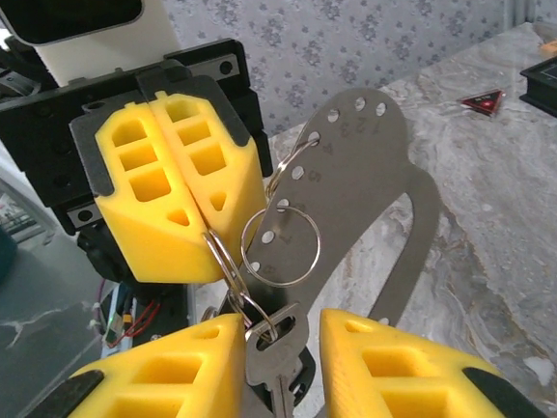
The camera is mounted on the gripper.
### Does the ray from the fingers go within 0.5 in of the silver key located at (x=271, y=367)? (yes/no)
No.

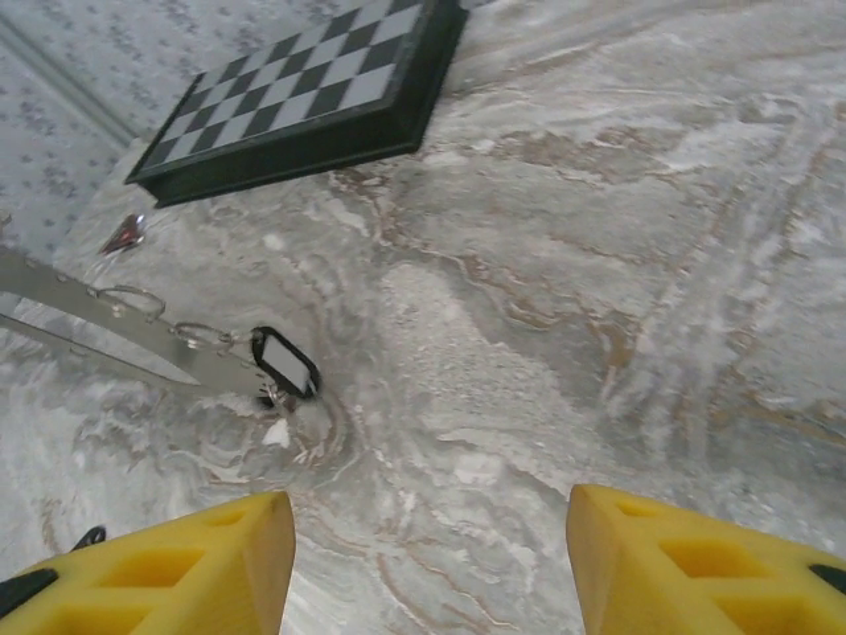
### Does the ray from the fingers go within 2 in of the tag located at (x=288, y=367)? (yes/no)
No.

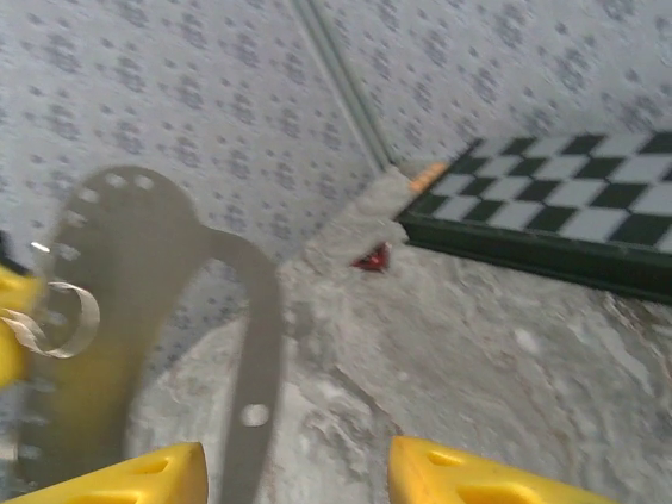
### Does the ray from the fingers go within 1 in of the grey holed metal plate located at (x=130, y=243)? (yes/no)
No.

